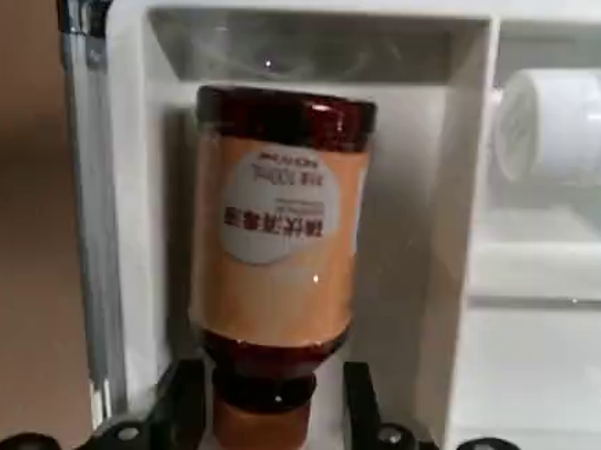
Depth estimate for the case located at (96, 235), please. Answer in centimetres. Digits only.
12.6

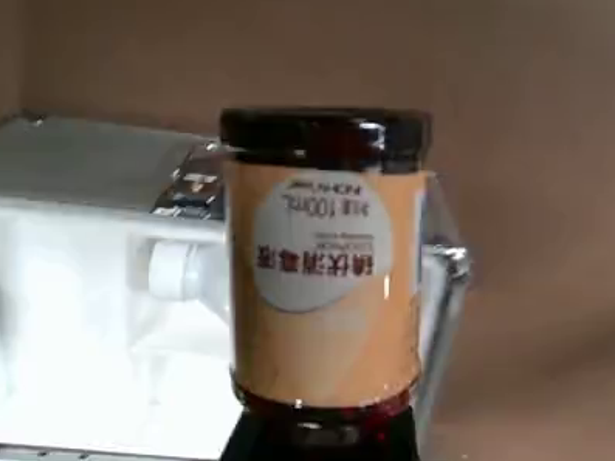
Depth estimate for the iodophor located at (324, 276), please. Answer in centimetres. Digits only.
11.3

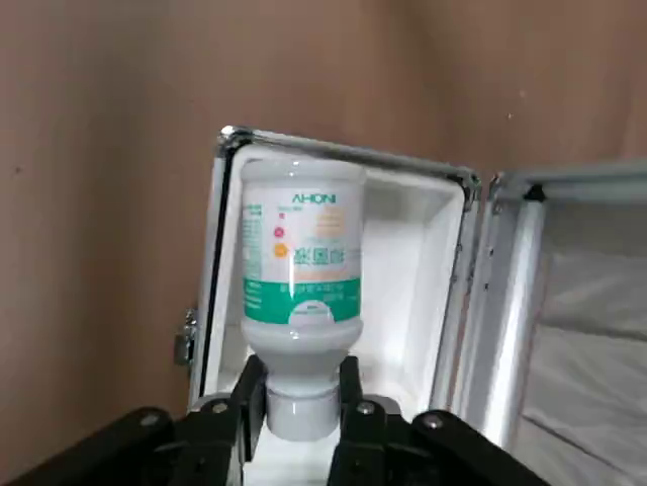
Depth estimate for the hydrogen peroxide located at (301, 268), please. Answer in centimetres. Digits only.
12.8

